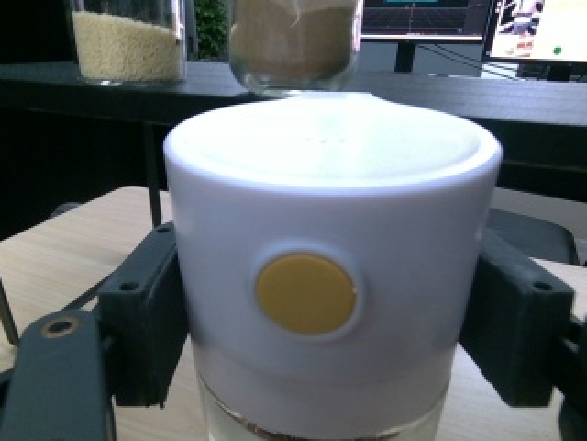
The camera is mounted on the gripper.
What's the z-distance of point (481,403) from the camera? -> About 297 mm
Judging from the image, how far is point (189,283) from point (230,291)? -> About 12 mm
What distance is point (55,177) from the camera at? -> About 1403 mm
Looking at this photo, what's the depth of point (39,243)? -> About 483 mm
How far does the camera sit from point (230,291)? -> About 64 mm
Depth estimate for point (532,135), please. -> About 144 mm
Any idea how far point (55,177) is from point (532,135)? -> About 1578 mm
